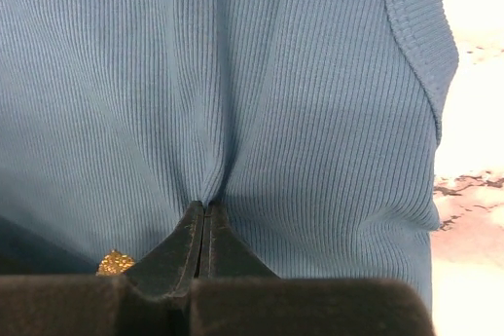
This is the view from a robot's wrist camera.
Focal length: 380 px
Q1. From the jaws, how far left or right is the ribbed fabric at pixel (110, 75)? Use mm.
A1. Just about 34 millimetres left.

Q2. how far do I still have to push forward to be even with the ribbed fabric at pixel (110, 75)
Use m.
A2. Roughly 0.031 metres.

